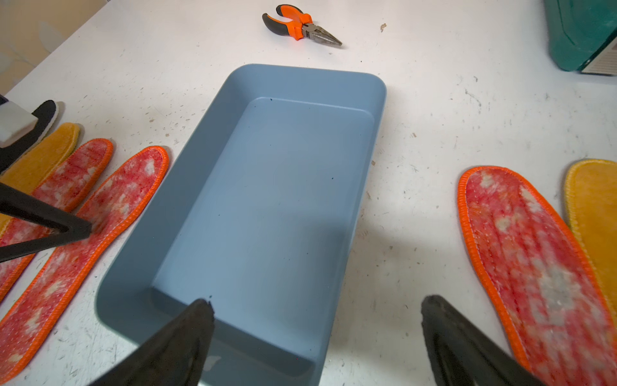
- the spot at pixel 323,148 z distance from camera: 24.4 centimetres
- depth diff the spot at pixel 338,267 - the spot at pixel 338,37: -14.7 centimetres
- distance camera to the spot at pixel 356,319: 17.1 centimetres
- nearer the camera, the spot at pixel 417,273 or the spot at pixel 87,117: The spot at pixel 417,273
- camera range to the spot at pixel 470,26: 30.2 centimetres
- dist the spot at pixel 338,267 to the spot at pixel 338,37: 31.8 centimetres
